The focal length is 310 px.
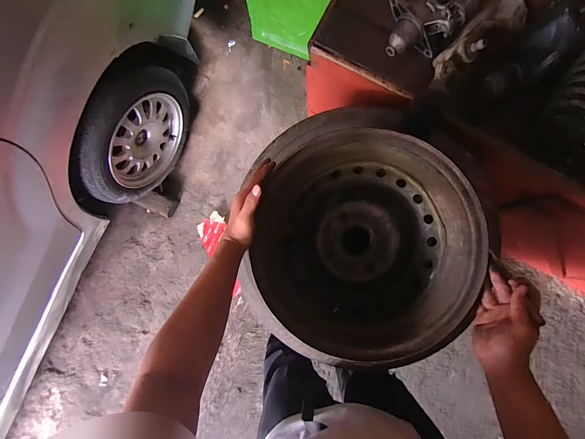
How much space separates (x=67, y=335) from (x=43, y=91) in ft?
3.896

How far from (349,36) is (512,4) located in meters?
0.308

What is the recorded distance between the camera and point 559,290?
1205 mm

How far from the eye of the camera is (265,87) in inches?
54.01

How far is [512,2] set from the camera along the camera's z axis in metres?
0.591

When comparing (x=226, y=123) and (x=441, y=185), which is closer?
(x=441, y=185)

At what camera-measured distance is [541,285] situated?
120.9 centimetres

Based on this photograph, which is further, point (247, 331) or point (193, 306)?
point (247, 331)

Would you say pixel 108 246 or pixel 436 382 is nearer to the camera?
pixel 436 382

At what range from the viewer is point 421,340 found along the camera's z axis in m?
0.499

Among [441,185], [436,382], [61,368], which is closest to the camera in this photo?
[441,185]

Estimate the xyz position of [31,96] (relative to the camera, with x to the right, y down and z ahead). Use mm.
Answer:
(-647, -304, 768)

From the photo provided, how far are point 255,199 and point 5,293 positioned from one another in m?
1.071

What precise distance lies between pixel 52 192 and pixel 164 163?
0.513m

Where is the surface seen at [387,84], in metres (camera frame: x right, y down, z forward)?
(0.208, -0.296, 0.678)

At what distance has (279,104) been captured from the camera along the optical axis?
54.11 inches

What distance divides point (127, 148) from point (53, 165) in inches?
11.31

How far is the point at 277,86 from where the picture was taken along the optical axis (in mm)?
1353

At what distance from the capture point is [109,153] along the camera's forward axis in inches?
41.82

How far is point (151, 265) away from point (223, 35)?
1.133 meters

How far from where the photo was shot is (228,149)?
1493 mm

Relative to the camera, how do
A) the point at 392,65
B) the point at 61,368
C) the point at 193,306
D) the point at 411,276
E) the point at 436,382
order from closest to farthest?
the point at 193,306 < the point at 411,276 < the point at 392,65 < the point at 436,382 < the point at 61,368

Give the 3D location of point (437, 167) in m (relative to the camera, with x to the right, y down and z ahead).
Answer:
(0.237, -0.085, 0.506)
